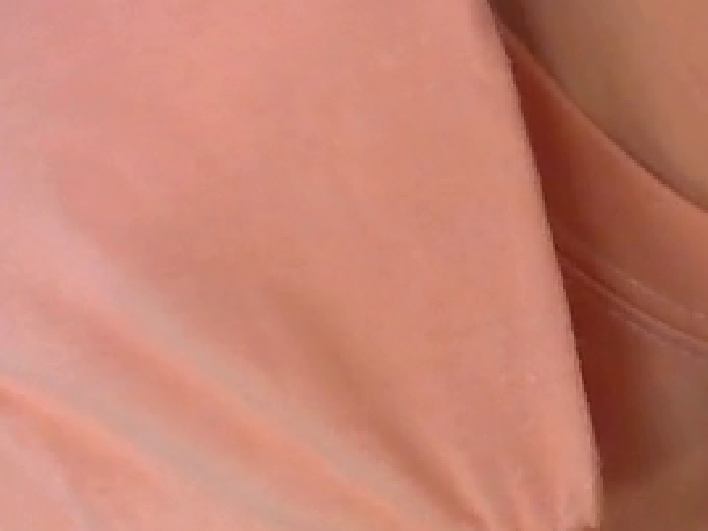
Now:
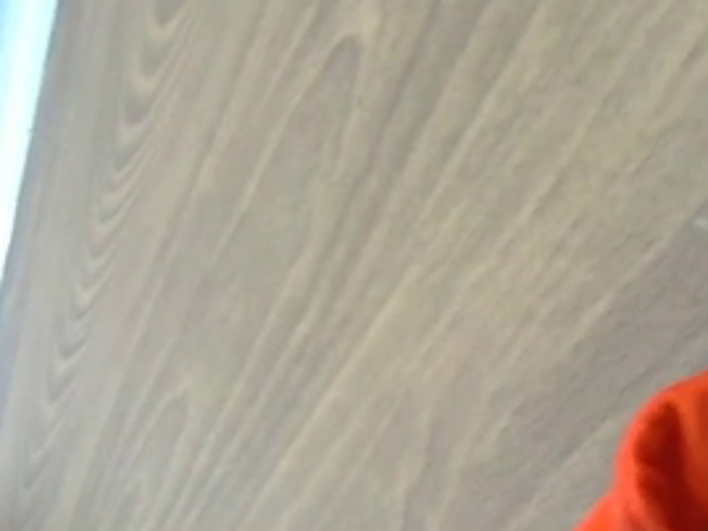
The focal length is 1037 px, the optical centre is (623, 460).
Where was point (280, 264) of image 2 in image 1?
out of view
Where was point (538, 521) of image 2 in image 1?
out of view
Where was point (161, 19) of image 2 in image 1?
out of view
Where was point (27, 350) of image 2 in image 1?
out of view
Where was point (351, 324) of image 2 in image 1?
out of view
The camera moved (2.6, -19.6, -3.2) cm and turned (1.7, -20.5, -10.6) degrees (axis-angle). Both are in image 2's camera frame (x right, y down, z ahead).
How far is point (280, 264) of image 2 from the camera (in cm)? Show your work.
Match in image 1: out of view, so can't triangulate
Depth by eye: about 25.9 cm
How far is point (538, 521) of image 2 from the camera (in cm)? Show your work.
Match in image 1: out of view, so can't triangulate
Depth by eye: about 20.2 cm
